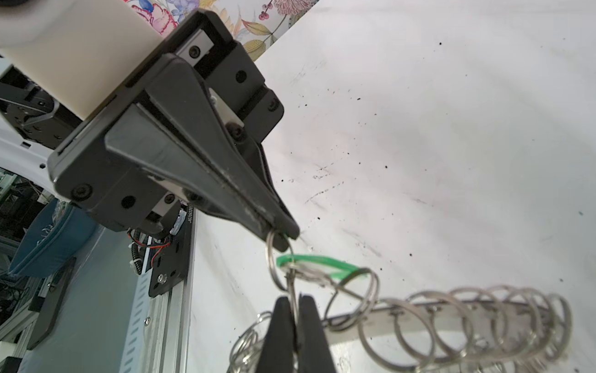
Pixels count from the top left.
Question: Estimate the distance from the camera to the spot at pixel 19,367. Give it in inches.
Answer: ~24.6 in

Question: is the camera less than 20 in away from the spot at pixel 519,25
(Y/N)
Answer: Y

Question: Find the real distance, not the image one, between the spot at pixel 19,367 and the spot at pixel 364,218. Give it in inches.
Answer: ~29.3 in

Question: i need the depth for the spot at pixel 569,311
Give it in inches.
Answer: ~7.0 in

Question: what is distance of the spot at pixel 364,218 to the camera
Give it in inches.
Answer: ~11.1 in

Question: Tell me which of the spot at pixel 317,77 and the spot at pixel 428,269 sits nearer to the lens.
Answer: The spot at pixel 428,269

